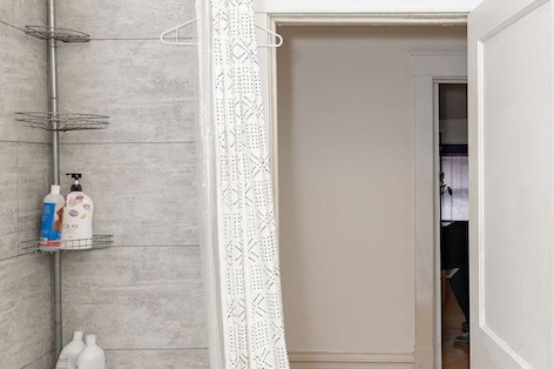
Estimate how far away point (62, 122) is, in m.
2.156
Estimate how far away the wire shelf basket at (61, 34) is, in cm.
209.0
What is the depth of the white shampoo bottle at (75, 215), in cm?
206.4
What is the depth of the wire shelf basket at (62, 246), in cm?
205.5
